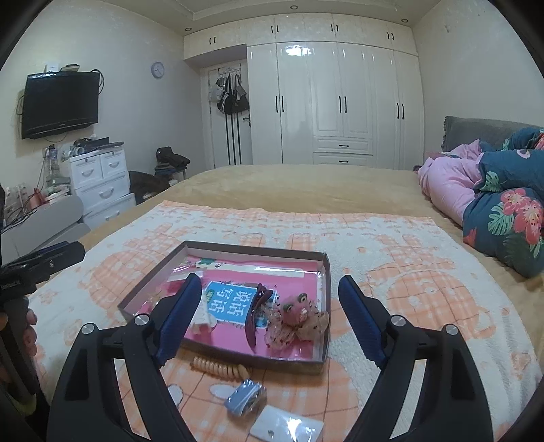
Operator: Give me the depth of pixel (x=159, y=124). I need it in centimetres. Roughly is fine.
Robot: 213 cm.
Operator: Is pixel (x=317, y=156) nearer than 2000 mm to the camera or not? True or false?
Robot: False.
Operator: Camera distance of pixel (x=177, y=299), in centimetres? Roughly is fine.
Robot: 9 cm.
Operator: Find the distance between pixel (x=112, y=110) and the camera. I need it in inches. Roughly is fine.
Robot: 54 in.
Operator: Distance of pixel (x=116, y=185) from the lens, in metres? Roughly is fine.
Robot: 1.32 m.
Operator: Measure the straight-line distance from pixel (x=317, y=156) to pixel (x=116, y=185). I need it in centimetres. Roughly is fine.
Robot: 227 cm.
